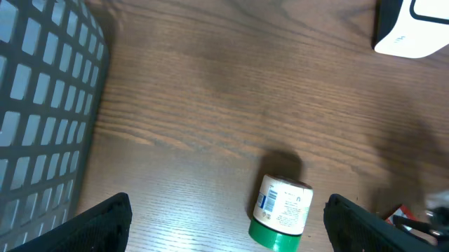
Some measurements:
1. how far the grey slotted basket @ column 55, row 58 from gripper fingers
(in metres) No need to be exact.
0.21 meters
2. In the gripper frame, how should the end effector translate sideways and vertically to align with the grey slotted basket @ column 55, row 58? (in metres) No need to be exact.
left by 0.15 meters, then up by 0.04 meters
